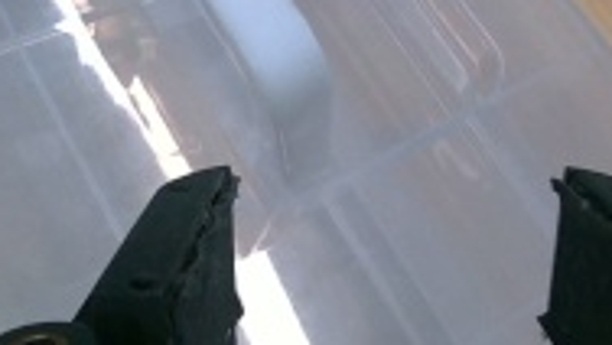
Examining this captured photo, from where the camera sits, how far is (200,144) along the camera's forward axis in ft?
1.118

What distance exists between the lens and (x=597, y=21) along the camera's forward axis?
424 mm

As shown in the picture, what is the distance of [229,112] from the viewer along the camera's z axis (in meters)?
0.350

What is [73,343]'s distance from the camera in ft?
0.227

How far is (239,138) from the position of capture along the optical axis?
0.346 m
